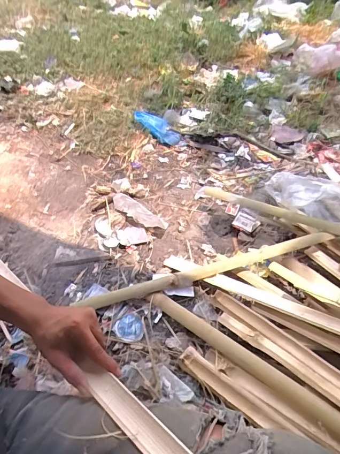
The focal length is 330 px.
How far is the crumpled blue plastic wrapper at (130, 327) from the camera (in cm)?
79.1
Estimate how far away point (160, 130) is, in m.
1.38
